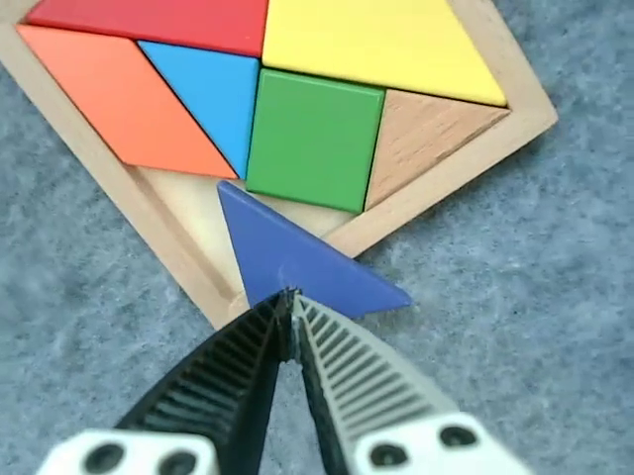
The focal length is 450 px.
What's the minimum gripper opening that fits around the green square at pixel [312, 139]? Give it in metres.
The real-world width of the green square at pixel [312, 139] is close to 0.036 metres.
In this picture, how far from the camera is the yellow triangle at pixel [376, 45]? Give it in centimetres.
Measured from the camera, the yellow triangle at pixel [376, 45] is 12.1 centimetres away.
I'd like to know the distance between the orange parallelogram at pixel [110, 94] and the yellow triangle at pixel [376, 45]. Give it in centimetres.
The distance of the orange parallelogram at pixel [110, 94] from the yellow triangle at pixel [376, 45] is about 7.7 centimetres.
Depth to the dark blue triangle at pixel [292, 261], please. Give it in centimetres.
Relative to the camera, the dark blue triangle at pixel [292, 261] sits at a depth of 13.2 centimetres.
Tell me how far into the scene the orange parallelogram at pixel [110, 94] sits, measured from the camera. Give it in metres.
The orange parallelogram at pixel [110, 94] is at a depth of 0.131 metres.
